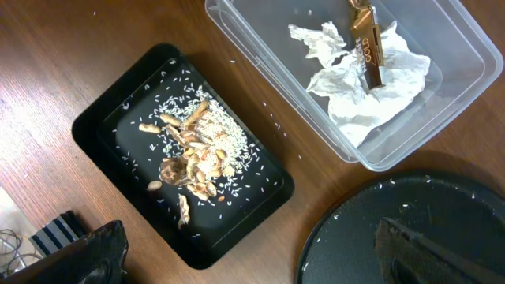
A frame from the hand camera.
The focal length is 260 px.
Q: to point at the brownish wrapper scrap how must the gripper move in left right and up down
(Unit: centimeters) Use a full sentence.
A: Getting the TCP in line with the brownish wrapper scrap takes 14.8 centimeters right and 5.7 centimeters up.
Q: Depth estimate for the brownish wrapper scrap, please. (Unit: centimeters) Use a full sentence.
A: The image puts the brownish wrapper scrap at a depth of 33.5 centimeters.
